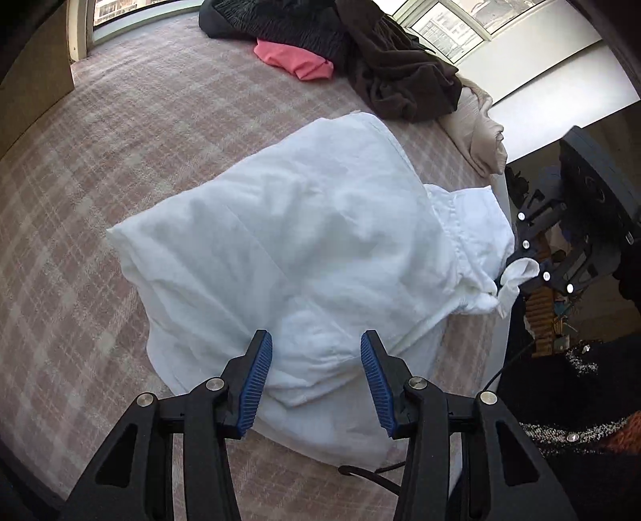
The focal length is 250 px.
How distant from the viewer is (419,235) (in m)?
0.165

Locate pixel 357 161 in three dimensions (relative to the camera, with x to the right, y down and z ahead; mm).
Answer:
(30, -84, 175)

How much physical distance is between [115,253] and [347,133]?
0.656 feet

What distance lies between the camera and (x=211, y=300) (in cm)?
11.5

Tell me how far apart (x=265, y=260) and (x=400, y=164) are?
14.9 cm

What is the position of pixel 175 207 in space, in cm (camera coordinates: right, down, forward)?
(-7.5, -3.3, 11.2)

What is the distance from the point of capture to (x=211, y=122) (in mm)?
174

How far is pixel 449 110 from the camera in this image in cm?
31.9

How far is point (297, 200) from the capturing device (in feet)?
0.465

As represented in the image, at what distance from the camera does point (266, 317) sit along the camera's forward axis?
4.97 inches

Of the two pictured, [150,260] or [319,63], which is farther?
[319,63]

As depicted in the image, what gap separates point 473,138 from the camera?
1.138 ft

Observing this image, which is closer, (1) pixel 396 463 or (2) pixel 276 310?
(2) pixel 276 310

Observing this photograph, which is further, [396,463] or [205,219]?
[396,463]

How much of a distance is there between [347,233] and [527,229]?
18.0 cm

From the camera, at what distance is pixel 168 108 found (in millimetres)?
157

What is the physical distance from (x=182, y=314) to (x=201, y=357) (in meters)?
0.025
